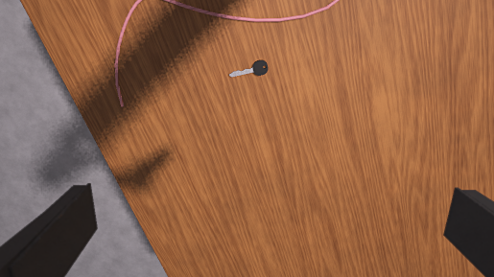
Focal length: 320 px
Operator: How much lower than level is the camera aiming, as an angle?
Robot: 65 deg.
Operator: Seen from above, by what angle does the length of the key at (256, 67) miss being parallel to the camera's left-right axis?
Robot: 11 deg.
